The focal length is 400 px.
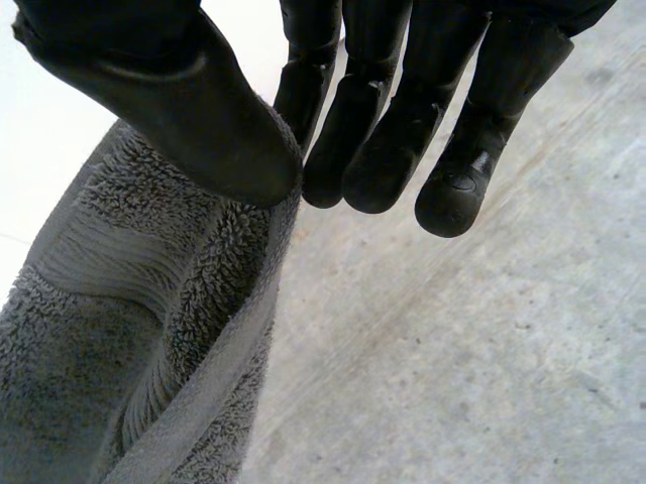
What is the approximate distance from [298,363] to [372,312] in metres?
0.177

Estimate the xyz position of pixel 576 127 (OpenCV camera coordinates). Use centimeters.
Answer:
(49.3, -21.3, 75.5)

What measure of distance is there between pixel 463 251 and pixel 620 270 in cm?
24.8

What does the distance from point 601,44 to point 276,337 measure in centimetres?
88.2

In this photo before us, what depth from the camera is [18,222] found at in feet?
2.528

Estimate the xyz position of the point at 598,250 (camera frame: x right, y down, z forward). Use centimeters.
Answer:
(47.6, 2.0, 67.3)

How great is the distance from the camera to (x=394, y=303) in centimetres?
75.5

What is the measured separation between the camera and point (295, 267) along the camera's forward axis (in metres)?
0.846

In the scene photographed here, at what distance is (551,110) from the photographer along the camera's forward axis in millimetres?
785

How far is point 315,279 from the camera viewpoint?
0.822m

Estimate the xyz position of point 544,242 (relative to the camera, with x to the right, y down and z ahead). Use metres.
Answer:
(0.402, 0.007, 0.706)

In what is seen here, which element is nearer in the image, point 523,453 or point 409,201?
point 523,453

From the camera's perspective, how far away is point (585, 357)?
0.628 meters

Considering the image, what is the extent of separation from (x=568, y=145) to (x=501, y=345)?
40.2 cm

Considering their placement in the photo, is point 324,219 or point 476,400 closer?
point 476,400

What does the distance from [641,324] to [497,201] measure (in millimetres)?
300

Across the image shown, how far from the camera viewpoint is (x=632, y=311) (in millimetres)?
628

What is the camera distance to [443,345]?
702 mm

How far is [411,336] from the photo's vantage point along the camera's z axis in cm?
72.4

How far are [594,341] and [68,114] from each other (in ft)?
3.346
